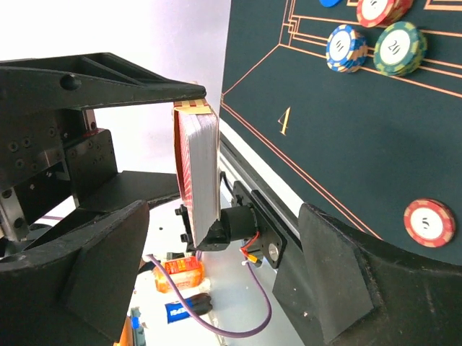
Give the horizontal offset in the image from the fingertips to the red chip near [429, 220].
Answer: right by 0.171 meters
Would moving the gripper 0.02 meters in its pointing direction leave it still before the red chip near [429, 220]?
Answer: yes
